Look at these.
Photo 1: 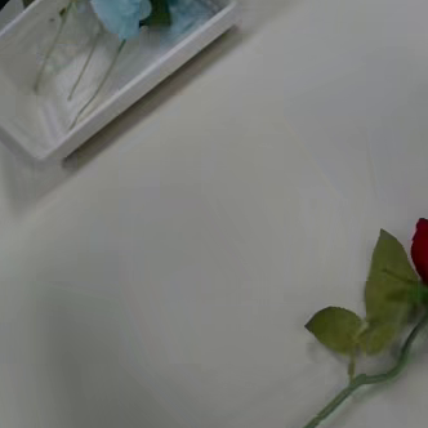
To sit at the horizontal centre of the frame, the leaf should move left.
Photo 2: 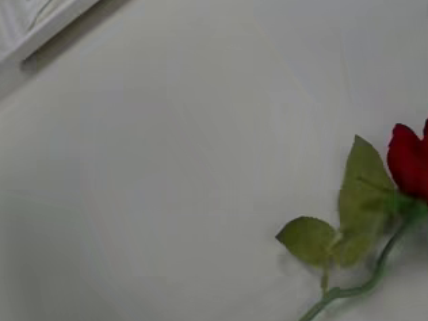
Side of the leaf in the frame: right.
